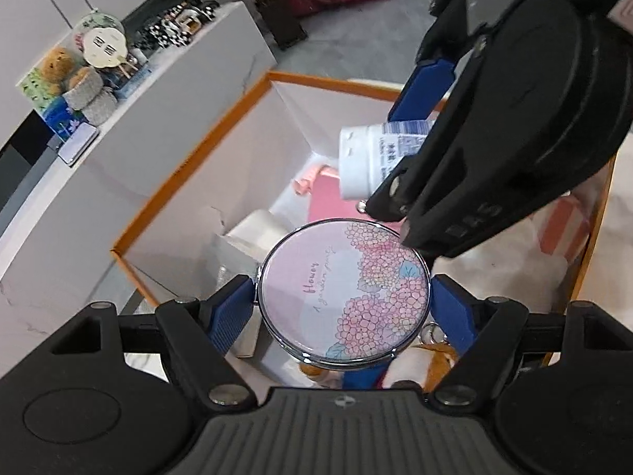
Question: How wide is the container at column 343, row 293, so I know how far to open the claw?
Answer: I'd say 6.4 centimeters.

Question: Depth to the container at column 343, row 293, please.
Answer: I'd say 13.9 centimeters.

